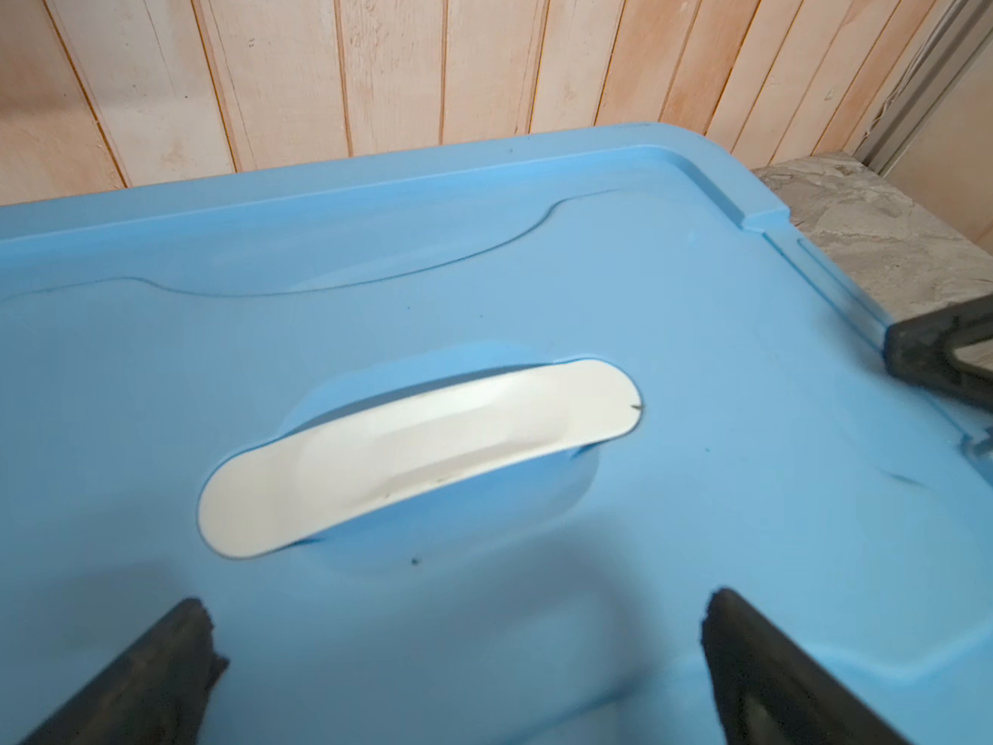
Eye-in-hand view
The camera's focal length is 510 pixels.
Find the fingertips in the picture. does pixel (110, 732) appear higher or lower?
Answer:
Lower.
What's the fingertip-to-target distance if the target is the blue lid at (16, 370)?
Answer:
About 13.1 cm.
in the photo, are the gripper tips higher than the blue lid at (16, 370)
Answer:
No.
